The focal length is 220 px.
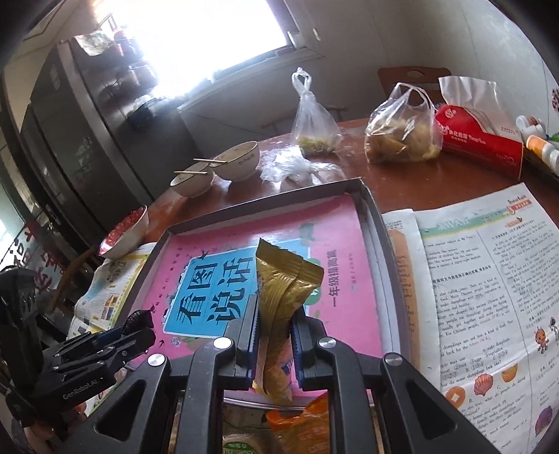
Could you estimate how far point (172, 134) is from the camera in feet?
3.480

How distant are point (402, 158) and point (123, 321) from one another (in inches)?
18.71

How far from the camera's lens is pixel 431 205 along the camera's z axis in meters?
0.222

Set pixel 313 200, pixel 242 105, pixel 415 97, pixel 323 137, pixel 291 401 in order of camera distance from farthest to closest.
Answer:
pixel 242 105 > pixel 415 97 > pixel 323 137 > pixel 313 200 > pixel 291 401

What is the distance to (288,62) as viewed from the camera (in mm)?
940

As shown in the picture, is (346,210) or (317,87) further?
(317,87)

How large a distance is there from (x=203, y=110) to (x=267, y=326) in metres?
1.386

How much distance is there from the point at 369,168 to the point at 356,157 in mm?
55

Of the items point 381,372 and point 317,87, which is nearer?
point 381,372

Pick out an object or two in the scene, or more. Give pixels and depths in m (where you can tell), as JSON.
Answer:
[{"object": "red tissue pack", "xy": [480, 139]}, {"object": "long yellow-gold snack packet", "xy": [282, 298], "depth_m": 0.094}]

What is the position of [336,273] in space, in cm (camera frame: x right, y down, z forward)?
(5.2, 4.2, 18.9)

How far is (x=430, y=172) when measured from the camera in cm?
26.7

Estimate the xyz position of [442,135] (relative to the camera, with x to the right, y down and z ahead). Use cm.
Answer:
(26.6, -15.7, 26.0)

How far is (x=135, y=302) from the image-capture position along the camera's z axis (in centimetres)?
23.6

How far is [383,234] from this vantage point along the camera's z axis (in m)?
0.171

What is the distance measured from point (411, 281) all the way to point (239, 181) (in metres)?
0.391

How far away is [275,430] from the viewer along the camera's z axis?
0.073m

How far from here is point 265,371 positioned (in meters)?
0.102
